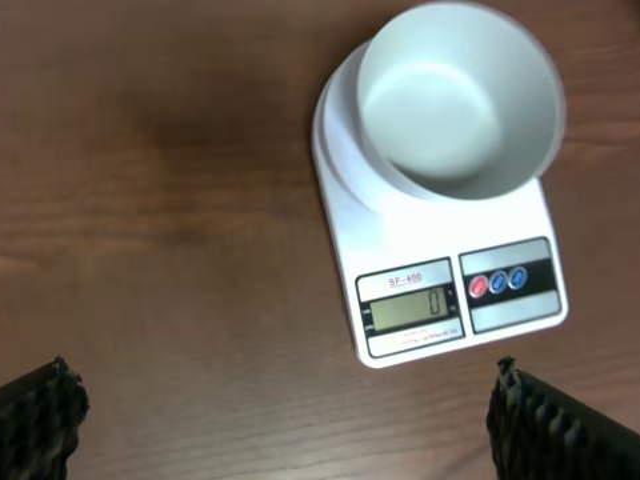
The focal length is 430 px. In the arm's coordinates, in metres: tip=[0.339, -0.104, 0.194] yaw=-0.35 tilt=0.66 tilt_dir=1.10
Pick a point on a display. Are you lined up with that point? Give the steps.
Display: at (422, 306)
Spot straight below the gripper: (259, 348)
Gap right in the image ~ 0.106 m
Gap up in the image ~ 0.029 m
Image right, in the arm's axes = (cos(yaw), sin(yaw)) = (cos(-0.35), sin(-0.35)) = (0.939, -0.343)
Image up, in the arm's axes = (-sin(yaw), cos(yaw)) = (0.343, 0.939)
Move = gap right * image right + gap up * image up = 0.106 * (0.939, -0.343) + 0.029 * (0.343, 0.939) = (0.109, -0.009) m
Target = tip + move = (0.339, -0.104) + (0.109, -0.009) = (0.448, -0.113) m
Length of the move = sqrt(0.109**2 + (-0.009)**2) = 0.109 m
Lined up (within 0.02 m)? 0.109 >= 0.02, so no
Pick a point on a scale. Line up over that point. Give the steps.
Scale: at (448, 260)
Spot straight below the gripper: (259, 348)
Gap right in the image ~ 0.124 m
Gap up in the image ~ 0.059 m
Image right, in the arm's axes = (cos(yaw), sin(yaw)) = (cos(-0.35), sin(-0.35)) = (0.939, -0.343)
Image up, in the arm's axes = (-sin(yaw), cos(yaw)) = (0.343, 0.939)
Move = gap right * image right + gap up * image up = 0.124 * (0.939, -0.343) + 0.059 * (0.343, 0.939) = (0.137, 0.013) m
Target = tip + move = (0.339, -0.104) + (0.137, 0.013) = (0.476, -0.091) m
Length of the move = sqrt(0.137**2 + 0.013**2) = 0.138 m
Already lined up (within 0.02 m)? 0.138 >= 0.02, so no
